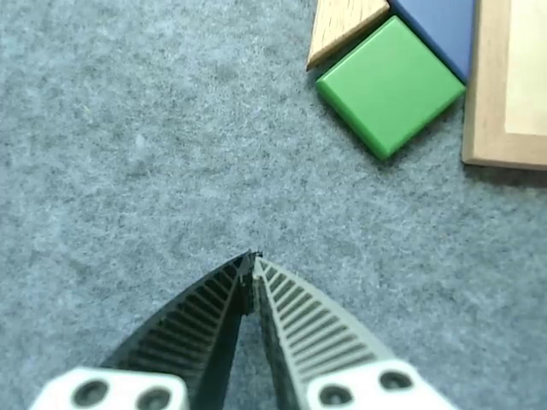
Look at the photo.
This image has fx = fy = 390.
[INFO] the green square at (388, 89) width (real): 4cm
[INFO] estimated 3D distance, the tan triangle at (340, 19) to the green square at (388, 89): 3cm
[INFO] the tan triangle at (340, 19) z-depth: 13cm
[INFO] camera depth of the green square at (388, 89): 13cm
